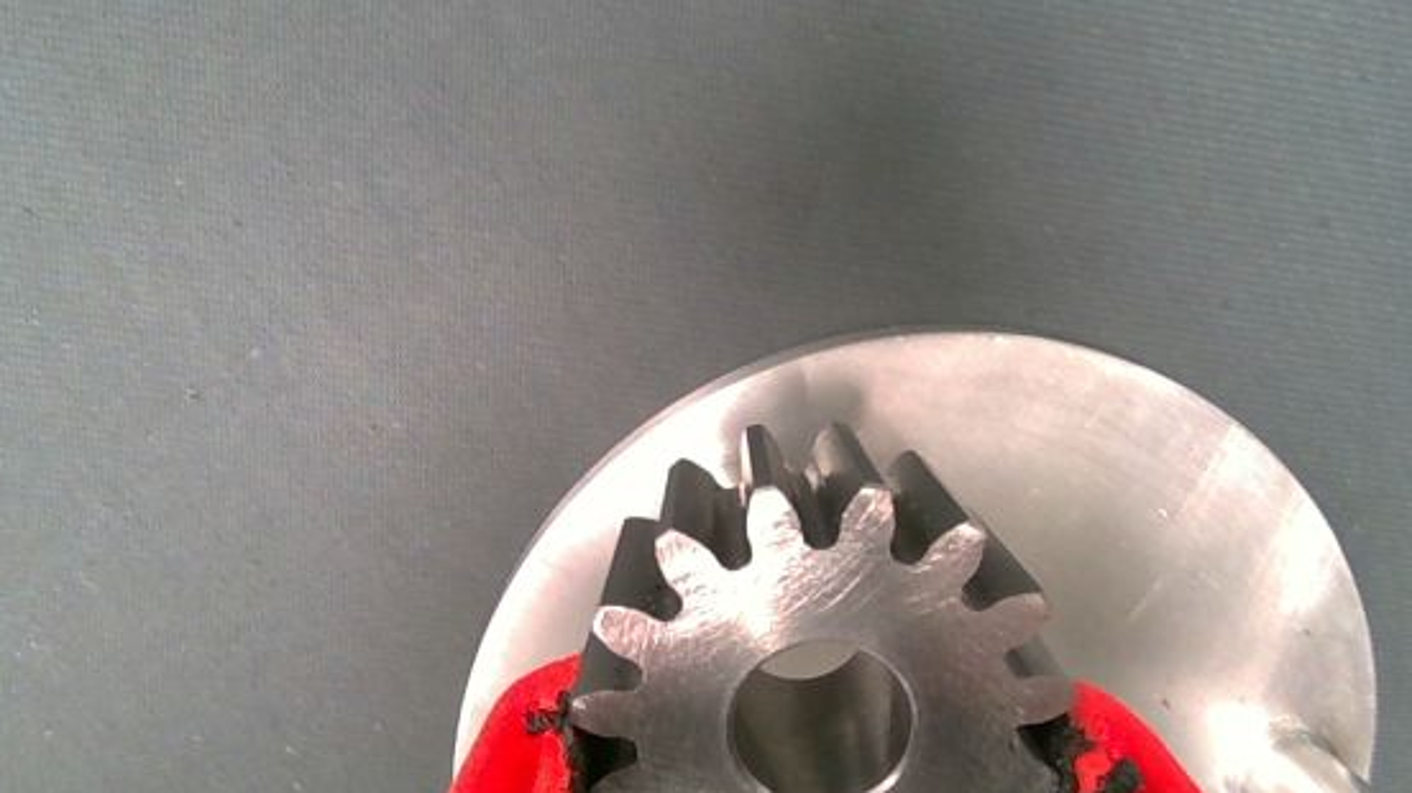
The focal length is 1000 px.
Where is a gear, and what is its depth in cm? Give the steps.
Pixel: (858, 768)
Opposite edges: (598, 617), (1033, 752)
Size in pixels = √((1033 - 598)² + (752 - 617)²) = 455 px
Actual size ≈ 3.8 cm
Depth = focal length × actual size / size in pixels = 1000 × 3.8 / 455 = 8.4 cm
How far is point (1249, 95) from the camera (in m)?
0.128
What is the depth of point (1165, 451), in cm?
13.1
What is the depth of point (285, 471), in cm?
13.1
